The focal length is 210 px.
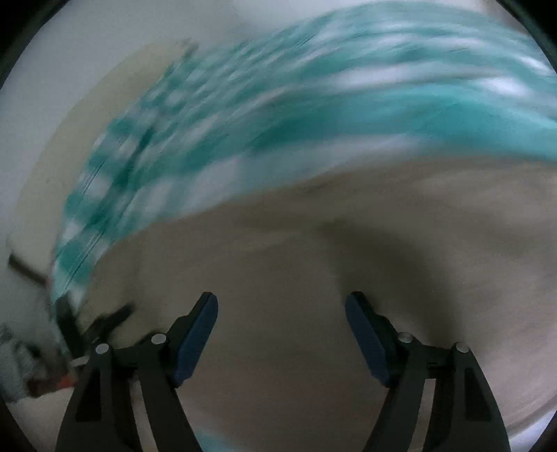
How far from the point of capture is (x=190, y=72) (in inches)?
29.04

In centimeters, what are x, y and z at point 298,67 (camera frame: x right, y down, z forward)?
(2.8, -29.8, 28.2)

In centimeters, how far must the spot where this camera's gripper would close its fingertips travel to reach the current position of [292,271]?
1.8

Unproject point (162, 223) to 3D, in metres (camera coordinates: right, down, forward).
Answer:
(-0.167, -0.022, 0.265)

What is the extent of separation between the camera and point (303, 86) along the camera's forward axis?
0.758 feet

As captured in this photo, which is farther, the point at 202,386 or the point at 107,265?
the point at 107,265

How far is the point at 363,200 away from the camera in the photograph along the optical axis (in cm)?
12.5

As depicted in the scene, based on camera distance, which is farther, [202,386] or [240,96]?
[240,96]

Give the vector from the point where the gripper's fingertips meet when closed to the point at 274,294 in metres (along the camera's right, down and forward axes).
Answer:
(-0.006, -0.002, 0.001)

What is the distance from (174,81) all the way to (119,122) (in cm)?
33.5

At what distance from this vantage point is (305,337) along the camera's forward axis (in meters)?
0.109

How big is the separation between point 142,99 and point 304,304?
1070 mm

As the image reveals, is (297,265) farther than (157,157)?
No

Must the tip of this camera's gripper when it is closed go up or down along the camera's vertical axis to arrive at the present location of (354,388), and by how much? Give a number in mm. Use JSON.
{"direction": "down", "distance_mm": 39}

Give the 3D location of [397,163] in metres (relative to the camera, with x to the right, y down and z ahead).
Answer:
(0.077, -0.051, 0.121)

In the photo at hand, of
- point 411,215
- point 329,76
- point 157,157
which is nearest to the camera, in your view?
point 411,215

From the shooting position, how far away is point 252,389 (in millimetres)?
108

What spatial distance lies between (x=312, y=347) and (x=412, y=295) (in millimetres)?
59

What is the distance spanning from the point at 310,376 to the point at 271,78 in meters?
0.440

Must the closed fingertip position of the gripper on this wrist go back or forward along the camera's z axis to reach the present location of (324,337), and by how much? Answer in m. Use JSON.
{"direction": "back", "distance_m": 0.025}

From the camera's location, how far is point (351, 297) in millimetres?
101

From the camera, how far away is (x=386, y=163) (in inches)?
4.95

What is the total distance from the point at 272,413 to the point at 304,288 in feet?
0.267

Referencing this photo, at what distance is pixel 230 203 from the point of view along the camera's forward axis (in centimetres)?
19.2

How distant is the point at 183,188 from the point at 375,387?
0.302m

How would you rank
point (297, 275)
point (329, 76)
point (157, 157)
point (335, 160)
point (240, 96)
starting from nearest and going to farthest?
1. point (297, 275)
2. point (335, 160)
3. point (329, 76)
4. point (240, 96)
5. point (157, 157)

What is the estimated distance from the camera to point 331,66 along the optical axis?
0.747ft
